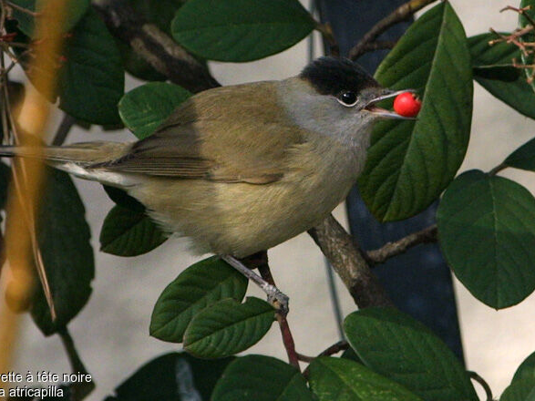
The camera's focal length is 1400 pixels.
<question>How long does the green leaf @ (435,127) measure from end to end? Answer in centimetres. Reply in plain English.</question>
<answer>I make the green leaf @ (435,127) about 6.3cm.</answer>
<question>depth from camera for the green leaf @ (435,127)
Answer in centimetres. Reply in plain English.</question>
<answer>Roughly 39.7cm.</answer>
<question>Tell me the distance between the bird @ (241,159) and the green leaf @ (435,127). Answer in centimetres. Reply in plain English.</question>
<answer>approx 7.7cm</answer>
